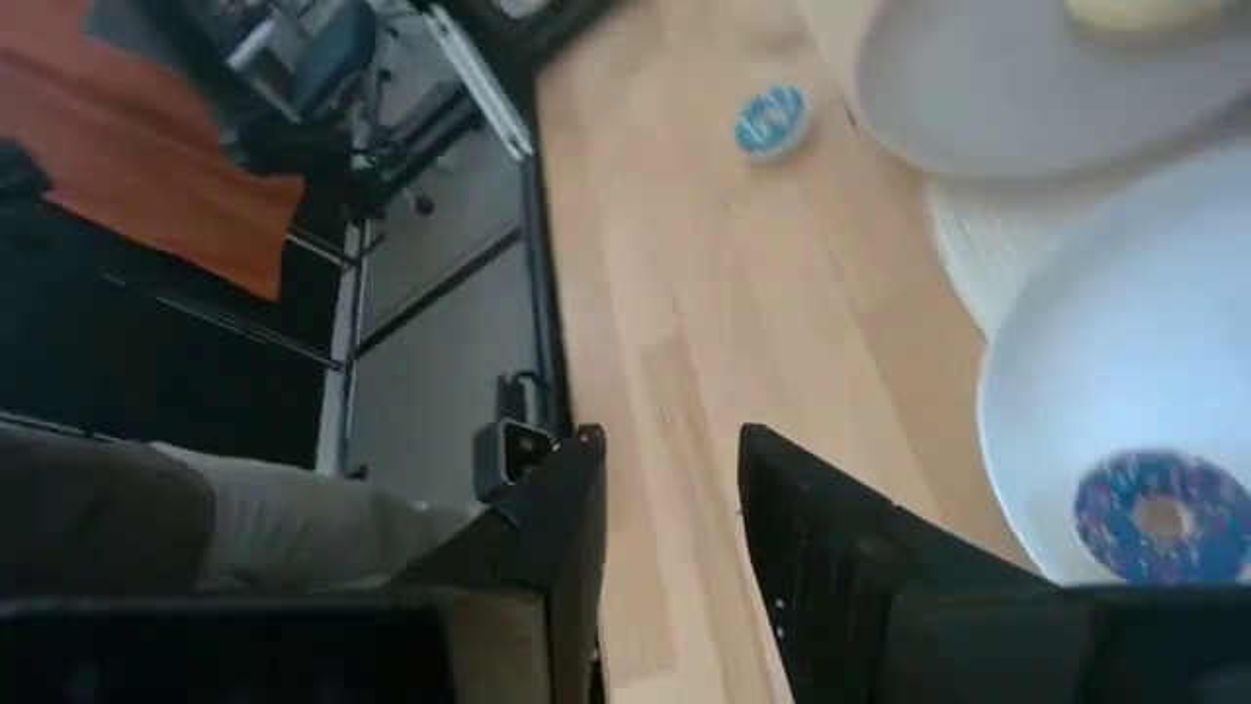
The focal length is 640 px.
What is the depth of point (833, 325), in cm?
32.6
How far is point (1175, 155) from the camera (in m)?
0.255
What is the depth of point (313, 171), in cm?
72.6
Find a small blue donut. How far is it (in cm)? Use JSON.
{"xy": [771, 128], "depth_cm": 38.6}
